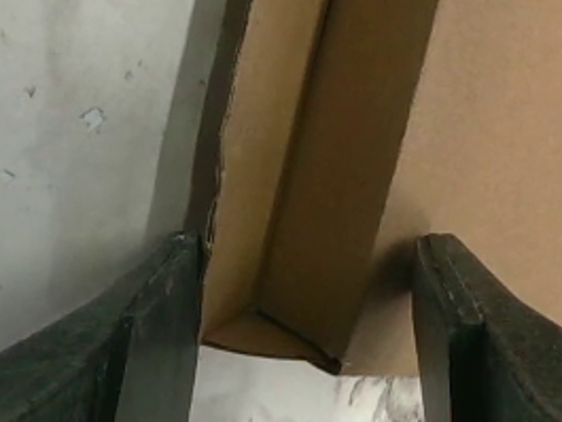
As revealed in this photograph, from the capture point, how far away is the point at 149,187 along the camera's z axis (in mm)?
154

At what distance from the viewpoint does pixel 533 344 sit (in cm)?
9.2

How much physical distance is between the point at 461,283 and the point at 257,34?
0.059m

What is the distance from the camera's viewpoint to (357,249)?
146 millimetres

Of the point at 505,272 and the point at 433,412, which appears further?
the point at 505,272

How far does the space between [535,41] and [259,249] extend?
0.065 m

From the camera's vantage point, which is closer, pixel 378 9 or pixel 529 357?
pixel 529 357

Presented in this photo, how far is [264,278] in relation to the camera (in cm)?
16.1

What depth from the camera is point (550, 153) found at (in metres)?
0.162

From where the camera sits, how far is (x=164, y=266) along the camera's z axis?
0.413 ft

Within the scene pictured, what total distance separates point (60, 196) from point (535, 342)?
8.6 cm

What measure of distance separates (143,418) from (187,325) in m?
0.027

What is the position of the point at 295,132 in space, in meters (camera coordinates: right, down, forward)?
(0.003, -0.015, 0.157)

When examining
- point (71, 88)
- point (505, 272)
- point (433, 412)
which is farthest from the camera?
point (505, 272)

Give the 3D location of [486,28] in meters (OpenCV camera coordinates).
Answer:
(0.037, -0.032, 0.145)

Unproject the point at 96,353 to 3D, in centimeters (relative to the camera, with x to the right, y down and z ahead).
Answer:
(-2.0, 1.5, 9.3)

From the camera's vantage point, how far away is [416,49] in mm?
140

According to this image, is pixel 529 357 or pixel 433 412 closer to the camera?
pixel 529 357

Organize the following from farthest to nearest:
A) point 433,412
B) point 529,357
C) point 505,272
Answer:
point 505,272, point 433,412, point 529,357

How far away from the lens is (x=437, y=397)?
4.43 inches

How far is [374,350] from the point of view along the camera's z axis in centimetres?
15.0

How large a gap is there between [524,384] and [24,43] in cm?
9.6

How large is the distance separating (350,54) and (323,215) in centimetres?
3.0
